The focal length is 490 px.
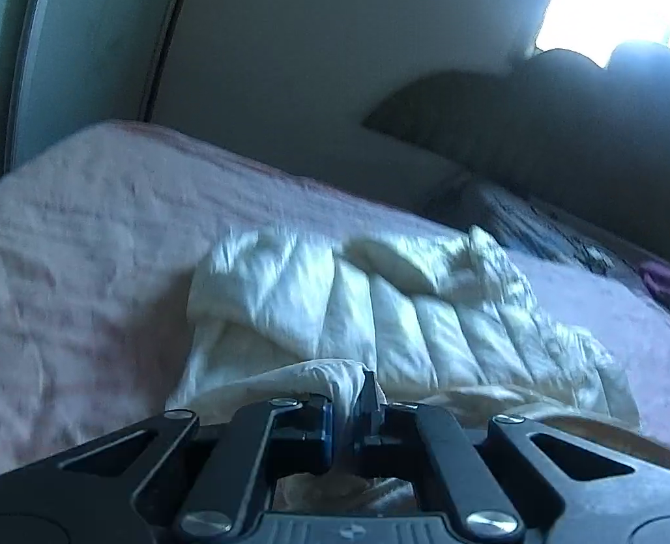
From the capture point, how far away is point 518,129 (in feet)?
5.08

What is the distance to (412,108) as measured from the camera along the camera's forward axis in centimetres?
153.9

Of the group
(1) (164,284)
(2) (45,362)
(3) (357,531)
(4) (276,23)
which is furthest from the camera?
(4) (276,23)

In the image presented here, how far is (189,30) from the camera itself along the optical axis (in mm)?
1437

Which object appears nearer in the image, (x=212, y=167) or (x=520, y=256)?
(x=212, y=167)

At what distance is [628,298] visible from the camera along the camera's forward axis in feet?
3.10

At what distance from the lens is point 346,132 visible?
5.236 ft

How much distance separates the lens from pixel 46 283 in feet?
1.25

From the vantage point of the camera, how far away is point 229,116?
1.58 meters

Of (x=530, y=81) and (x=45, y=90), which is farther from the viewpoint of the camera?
(x=530, y=81)

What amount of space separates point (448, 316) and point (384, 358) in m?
0.12

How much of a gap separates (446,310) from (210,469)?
45.4 centimetres

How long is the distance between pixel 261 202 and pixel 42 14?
0.61m

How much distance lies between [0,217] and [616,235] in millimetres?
1915

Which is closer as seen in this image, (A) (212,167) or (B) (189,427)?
(B) (189,427)

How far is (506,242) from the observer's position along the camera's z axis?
1.17 metres

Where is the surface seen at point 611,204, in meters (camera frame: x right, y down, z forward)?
(1.050, -0.256, 1.637)

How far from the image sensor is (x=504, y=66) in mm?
1478

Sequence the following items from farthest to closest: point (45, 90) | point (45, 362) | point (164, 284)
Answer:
point (45, 90) > point (164, 284) > point (45, 362)

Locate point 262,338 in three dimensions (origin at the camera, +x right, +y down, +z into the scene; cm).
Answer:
(-5.9, 5.3, 38.8)

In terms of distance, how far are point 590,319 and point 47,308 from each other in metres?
0.81

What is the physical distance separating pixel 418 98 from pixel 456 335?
1.24 meters

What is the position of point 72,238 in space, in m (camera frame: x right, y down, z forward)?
(-0.271, -0.034, 0.452)
